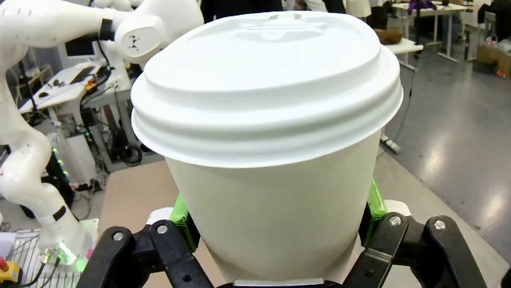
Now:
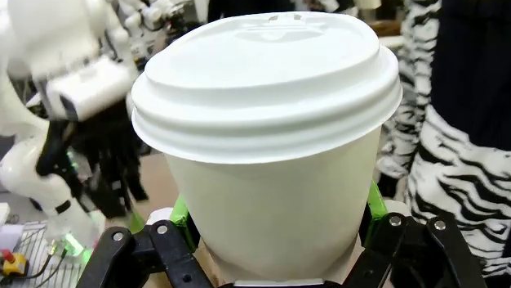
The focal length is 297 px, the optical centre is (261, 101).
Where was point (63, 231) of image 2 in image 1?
[56, 239]
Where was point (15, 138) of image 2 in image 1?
[10, 146]
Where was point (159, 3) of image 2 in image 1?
[151, 11]
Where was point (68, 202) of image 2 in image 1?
[63, 209]
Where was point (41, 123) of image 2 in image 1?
[35, 131]
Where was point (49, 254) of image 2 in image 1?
[42, 263]
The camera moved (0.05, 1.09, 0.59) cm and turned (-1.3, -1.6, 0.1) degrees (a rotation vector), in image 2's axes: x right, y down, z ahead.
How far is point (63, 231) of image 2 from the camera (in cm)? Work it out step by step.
Match in image 1: (56, 239)
Lens distortion: too large to triangulate
Depth by eye ≈ 69.3 cm
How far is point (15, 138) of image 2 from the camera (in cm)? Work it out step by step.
Match in image 1: (10, 146)
Lens distortion: too large to triangulate
Depth by eye ≈ 60.3 cm
